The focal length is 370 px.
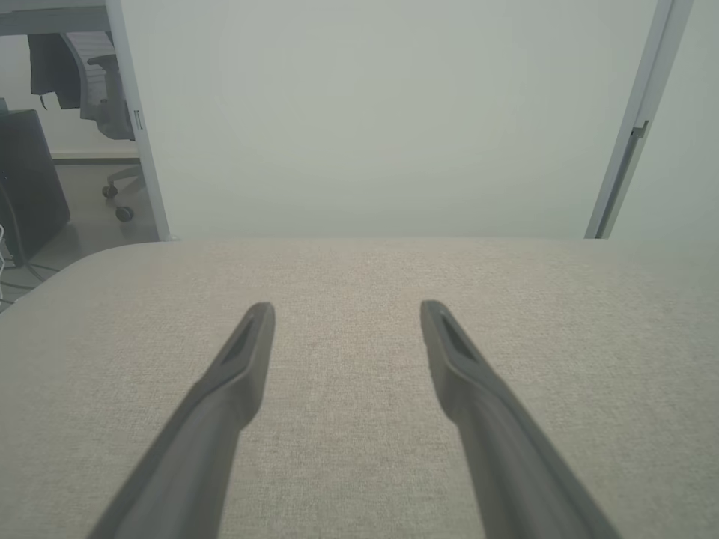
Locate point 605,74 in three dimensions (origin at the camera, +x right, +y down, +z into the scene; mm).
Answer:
(459, -364, 680)

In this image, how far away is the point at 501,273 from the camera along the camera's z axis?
41.0cm

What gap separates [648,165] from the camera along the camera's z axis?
77.5 centimetres

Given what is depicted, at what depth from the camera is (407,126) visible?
715 mm

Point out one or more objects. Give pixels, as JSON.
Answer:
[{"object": "dark computer case", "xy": [9, 180]}]

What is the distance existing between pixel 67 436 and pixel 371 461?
0.637 feet

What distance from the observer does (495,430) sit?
6.7cm

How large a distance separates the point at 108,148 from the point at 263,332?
3.089 m

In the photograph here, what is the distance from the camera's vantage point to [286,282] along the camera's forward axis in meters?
0.389

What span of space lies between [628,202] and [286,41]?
0.783 metres

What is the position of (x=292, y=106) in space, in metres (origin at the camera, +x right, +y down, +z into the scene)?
(-0.126, -0.304, 0.685)

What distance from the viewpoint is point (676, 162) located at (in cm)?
77.2

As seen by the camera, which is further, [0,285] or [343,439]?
[0,285]

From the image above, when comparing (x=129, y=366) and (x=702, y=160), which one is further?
(x=702, y=160)

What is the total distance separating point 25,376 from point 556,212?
0.904m

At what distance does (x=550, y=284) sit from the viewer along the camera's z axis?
15.32 inches

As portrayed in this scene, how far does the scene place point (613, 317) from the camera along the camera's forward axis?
0.340m

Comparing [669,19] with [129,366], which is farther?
[669,19]
